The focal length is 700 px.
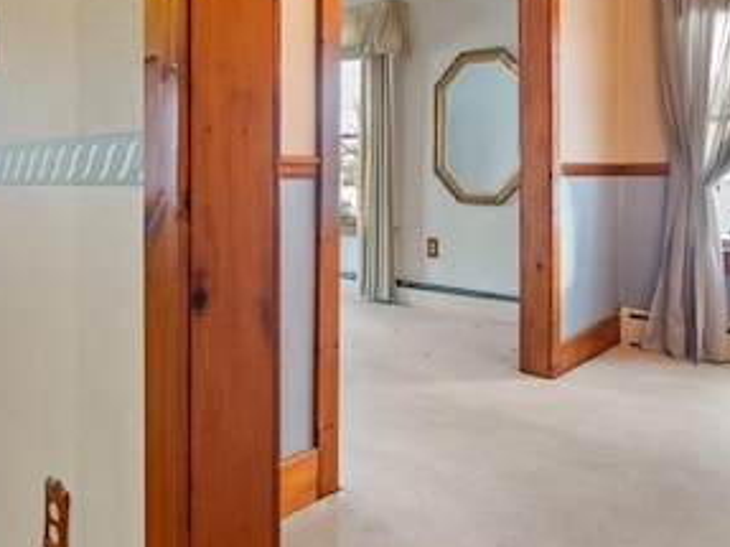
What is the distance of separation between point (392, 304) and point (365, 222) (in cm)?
61

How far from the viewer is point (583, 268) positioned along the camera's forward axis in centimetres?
354

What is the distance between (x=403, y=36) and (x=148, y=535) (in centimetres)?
438

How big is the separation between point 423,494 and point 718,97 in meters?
2.46

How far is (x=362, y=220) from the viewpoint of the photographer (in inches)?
199

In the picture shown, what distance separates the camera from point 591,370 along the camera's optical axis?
11.2 ft

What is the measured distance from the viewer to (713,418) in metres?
2.81

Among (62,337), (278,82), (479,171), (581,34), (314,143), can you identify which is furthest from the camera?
(479,171)

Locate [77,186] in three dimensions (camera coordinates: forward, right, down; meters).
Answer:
(0.99, -0.43, -0.13)

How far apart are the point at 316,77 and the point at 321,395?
36.6 inches

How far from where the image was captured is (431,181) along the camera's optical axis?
485 centimetres

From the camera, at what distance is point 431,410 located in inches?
111

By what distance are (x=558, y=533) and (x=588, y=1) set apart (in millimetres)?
2550

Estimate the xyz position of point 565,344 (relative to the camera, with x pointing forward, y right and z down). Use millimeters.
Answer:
(3384, 900, 312)

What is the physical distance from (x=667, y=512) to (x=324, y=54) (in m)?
1.57

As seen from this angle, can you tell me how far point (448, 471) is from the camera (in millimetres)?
2259

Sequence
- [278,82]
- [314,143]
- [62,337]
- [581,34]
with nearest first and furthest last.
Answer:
[278,82], [62,337], [314,143], [581,34]

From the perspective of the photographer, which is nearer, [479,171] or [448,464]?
[448,464]

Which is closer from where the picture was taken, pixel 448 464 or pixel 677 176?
pixel 448 464

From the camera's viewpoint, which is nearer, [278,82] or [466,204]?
[278,82]

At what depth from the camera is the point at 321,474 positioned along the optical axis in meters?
2.07

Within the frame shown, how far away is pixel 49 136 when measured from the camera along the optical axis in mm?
1047

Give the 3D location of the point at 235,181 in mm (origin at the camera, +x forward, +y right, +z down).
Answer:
(814, -156, -110)
